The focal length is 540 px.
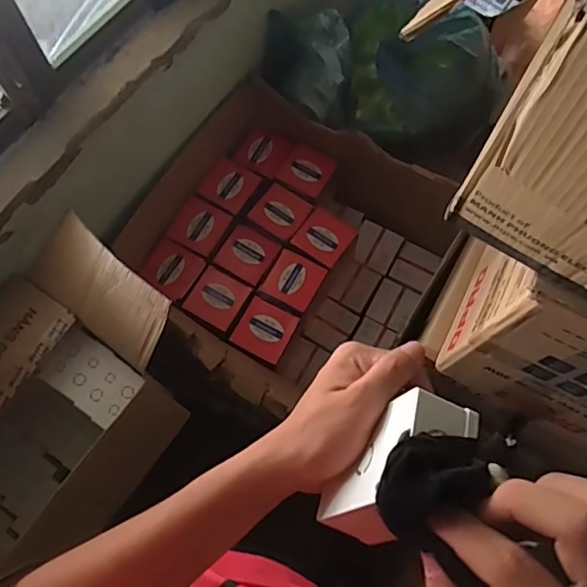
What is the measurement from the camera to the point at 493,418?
975 mm

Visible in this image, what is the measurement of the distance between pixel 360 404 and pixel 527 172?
0.236 m

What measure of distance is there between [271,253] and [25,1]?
0.666 m

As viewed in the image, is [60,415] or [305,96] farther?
[305,96]

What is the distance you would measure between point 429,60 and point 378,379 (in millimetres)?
1001

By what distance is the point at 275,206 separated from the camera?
4.300 feet

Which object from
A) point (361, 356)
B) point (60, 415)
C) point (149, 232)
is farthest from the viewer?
point (149, 232)

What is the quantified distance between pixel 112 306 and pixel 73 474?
0.877ft

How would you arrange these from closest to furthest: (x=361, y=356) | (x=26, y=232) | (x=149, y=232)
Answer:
1. (x=361, y=356)
2. (x=26, y=232)
3. (x=149, y=232)

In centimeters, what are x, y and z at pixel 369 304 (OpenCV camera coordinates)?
(19.6, 2.7, 139.8)

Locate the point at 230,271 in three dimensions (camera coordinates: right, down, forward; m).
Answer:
(-0.145, -0.051, 1.242)

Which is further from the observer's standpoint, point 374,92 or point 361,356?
point 374,92

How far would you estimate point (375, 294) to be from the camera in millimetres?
1407

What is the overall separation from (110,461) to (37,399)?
8.72 inches

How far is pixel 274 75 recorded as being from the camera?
128.3 centimetres

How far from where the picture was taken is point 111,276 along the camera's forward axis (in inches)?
33.42

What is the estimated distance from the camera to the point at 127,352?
89.0 centimetres

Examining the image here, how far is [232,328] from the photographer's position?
3.870 ft

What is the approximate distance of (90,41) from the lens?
0.934 metres

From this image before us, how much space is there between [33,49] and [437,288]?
81.1 cm

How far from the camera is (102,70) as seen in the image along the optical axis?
952mm

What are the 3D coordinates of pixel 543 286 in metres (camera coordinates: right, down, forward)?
(0.261, -0.008, 0.569)

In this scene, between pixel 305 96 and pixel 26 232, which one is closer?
pixel 26 232
